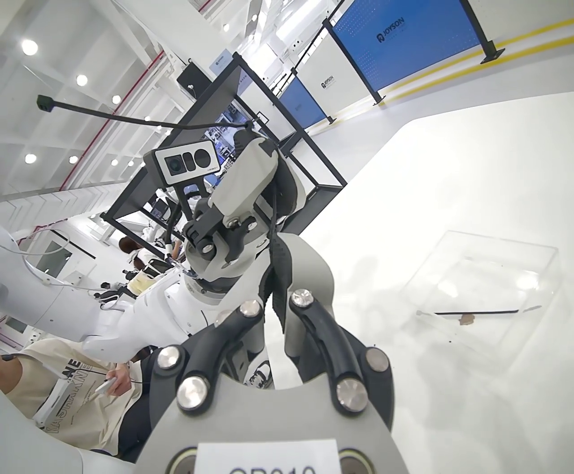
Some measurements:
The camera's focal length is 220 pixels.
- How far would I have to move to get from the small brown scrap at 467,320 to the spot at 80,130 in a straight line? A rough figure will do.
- 4.9 m.
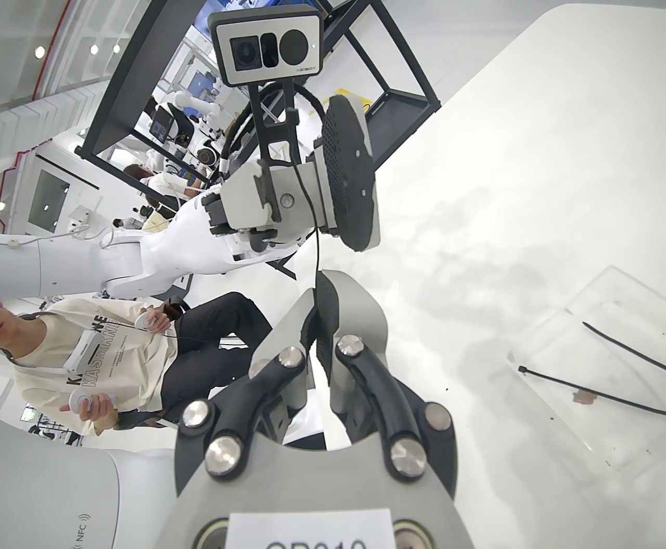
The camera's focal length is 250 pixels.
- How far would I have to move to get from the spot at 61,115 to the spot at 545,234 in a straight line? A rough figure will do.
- 5.0 m.
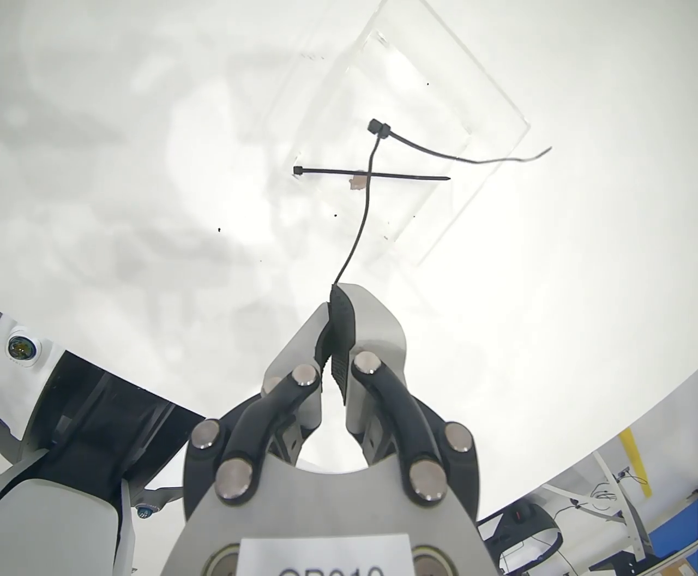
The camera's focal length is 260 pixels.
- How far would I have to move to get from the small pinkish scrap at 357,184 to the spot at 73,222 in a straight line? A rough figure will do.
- 0.2 m.
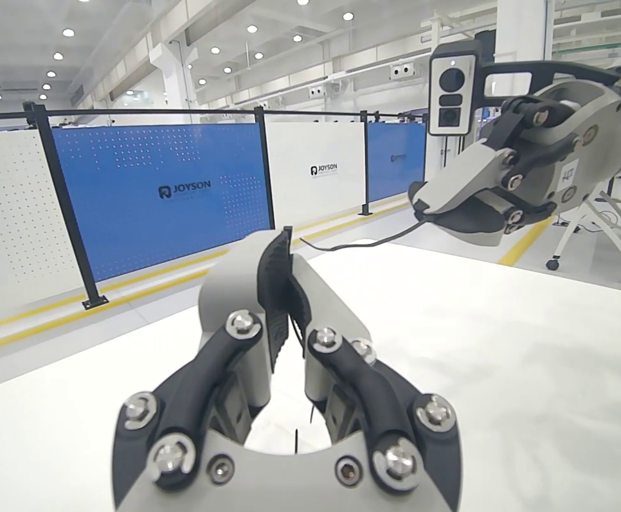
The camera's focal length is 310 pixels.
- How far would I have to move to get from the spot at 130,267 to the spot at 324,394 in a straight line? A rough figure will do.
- 2.2 m.
